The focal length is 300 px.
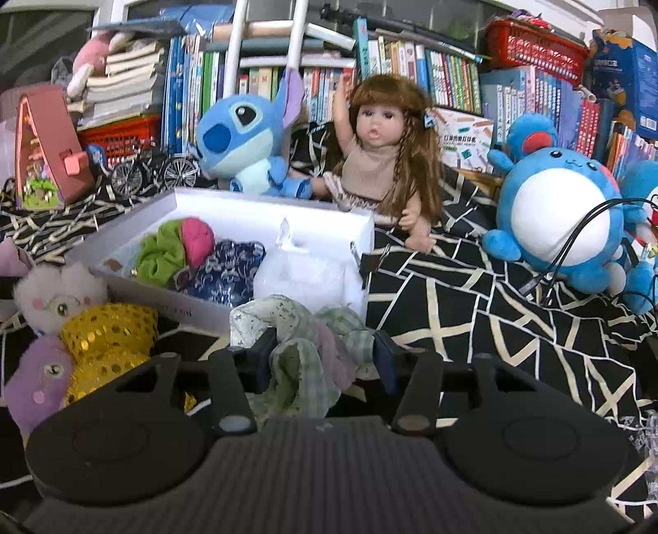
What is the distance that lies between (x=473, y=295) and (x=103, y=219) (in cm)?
51.2

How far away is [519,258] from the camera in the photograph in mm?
377

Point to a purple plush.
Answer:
(39, 379)

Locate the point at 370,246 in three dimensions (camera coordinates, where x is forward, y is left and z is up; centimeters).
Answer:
(32.3, -4.8, 1.6)

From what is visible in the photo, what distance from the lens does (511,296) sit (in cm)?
29.7

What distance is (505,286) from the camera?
1.017 feet

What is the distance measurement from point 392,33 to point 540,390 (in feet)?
1.90

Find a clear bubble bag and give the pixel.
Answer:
(306,273)

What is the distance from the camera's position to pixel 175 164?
18.71 inches

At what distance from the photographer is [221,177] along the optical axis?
17.12 inches

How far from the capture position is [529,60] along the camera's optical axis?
386mm

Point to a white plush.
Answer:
(57,294)

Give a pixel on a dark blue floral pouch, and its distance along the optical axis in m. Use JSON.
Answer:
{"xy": [228, 275], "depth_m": 0.240}

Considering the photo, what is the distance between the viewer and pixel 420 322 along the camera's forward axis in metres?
0.26

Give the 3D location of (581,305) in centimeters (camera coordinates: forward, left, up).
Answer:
(29.0, -33.1, -5.7)

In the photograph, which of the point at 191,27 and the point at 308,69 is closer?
the point at 308,69

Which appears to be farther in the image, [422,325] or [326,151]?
[326,151]

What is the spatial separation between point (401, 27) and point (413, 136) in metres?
0.26

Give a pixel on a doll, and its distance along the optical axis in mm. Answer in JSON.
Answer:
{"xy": [381, 164], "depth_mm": 397}

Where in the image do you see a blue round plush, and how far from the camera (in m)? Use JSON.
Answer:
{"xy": [563, 214], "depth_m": 0.293}

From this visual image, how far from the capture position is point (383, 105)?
13.79 inches

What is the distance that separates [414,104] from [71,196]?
605 mm

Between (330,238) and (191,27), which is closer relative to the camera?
(330,238)
